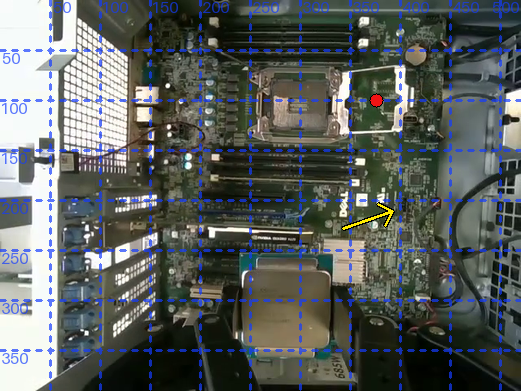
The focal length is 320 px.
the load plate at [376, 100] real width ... 7.5 cm
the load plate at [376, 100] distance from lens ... 32.5 cm
